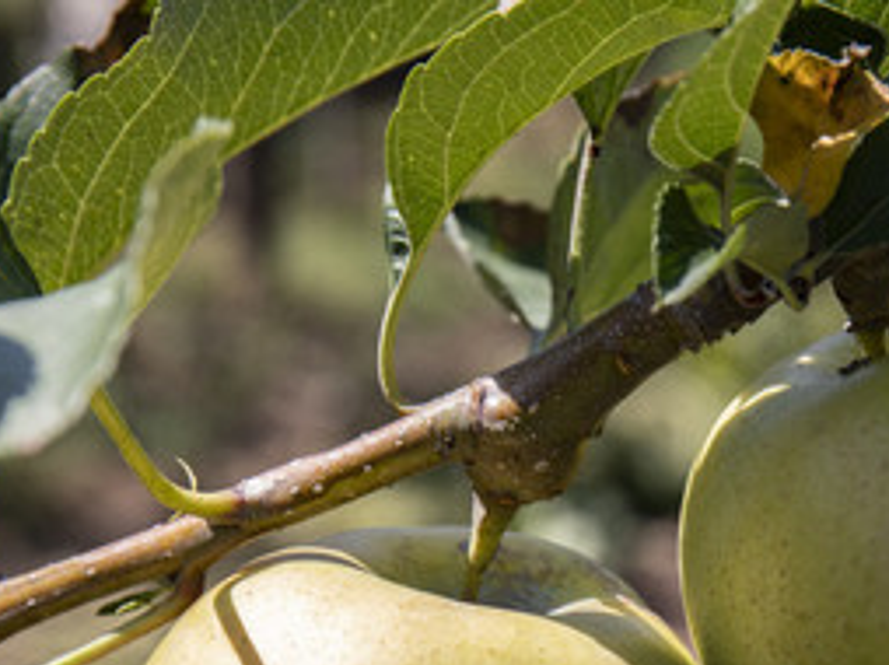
Input: What is the distance between the camera and the curled leaf located at column 817, row 120 in inches? Leave out the unit.
Output: 14.0
Input: how about pixel column 509, row 19, is it farther than 20 inches from the camera
Write 1 for yes and 0 for no.
Output: 0
Input: i need the depth for pixel column 831, row 64
[inches] Leave out the unit.
Output: 13.8
Input: Depth to pixel column 316, row 596, please. [inches] Leave out the unit.
Output: 14.8
Input: How far into the scene is pixel column 474, row 19, counting from the camera in inches? Leave out the unit.
Output: 13.9
